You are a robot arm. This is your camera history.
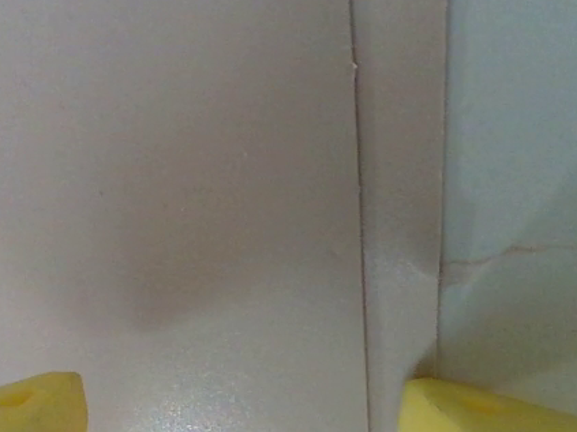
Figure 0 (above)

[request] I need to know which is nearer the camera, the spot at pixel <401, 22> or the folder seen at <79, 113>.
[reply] The spot at pixel <401, 22>.
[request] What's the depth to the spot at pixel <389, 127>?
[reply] 0.070 m.
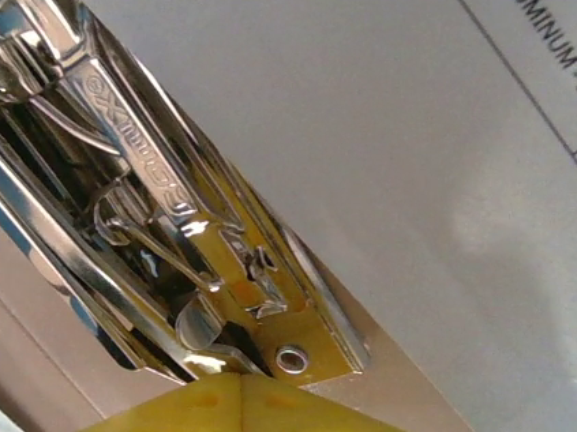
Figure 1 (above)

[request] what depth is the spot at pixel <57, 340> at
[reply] 0.098 m.
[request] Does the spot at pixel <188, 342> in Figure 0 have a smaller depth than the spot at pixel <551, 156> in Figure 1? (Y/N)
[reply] N.
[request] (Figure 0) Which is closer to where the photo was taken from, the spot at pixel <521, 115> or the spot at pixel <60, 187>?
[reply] The spot at pixel <521, 115>.
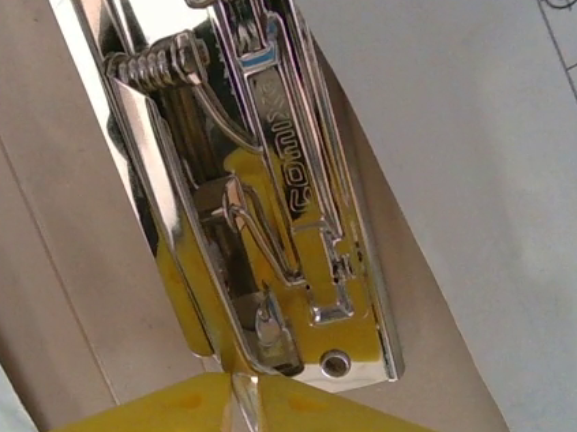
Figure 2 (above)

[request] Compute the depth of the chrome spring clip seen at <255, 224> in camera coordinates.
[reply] 0.092 m.
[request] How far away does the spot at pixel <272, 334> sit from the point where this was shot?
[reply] 0.100 m.
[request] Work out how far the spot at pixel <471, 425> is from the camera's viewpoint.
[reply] 0.108 m.
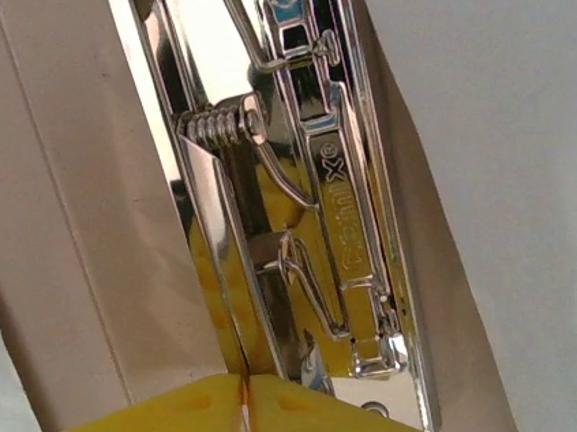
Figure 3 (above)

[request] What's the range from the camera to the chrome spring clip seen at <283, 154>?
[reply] 0.089 m.
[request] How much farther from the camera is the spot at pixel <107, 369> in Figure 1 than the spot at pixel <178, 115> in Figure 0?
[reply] 0.021 m.
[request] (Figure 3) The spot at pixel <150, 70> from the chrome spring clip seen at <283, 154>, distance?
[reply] 0.025 m.
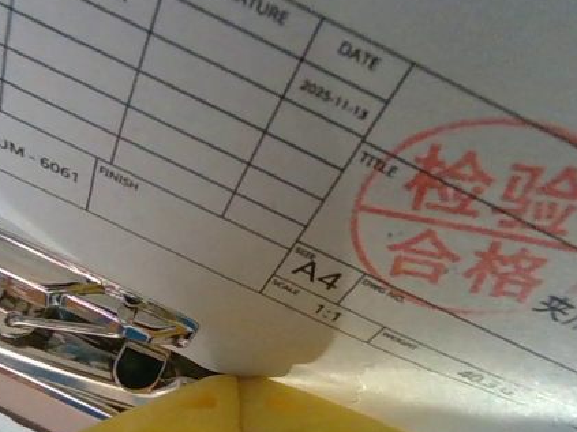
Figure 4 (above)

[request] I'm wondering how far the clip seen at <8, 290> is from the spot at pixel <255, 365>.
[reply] 0.041 m.
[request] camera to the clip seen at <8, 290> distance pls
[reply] 0.081 m.
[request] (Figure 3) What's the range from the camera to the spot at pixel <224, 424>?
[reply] 0.072 m.
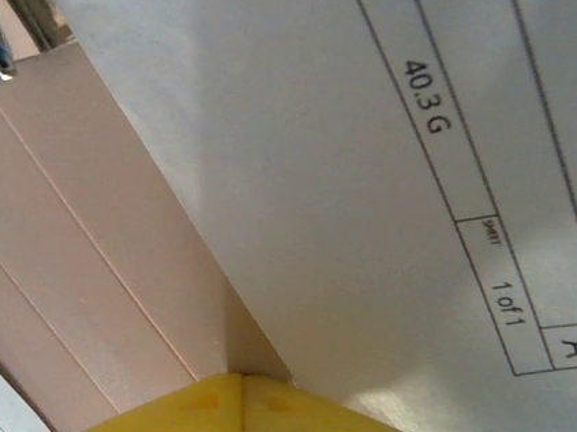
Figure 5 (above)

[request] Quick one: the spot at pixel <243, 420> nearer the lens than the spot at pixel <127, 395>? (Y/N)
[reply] Y.
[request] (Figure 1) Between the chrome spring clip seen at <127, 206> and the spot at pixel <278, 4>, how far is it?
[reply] 0.038 m.
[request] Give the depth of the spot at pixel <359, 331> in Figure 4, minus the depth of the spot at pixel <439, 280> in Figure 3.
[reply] -0.029 m.
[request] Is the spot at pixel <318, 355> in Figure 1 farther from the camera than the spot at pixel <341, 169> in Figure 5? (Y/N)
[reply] Y.
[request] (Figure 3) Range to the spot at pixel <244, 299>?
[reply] 0.091 m.
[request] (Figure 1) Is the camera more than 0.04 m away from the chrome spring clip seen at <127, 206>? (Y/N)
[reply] Y.
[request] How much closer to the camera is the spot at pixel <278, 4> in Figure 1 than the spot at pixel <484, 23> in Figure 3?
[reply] 0.023 m.
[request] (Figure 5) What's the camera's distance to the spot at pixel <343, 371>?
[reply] 0.083 m.
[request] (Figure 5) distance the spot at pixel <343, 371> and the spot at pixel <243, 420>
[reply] 0.018 m.
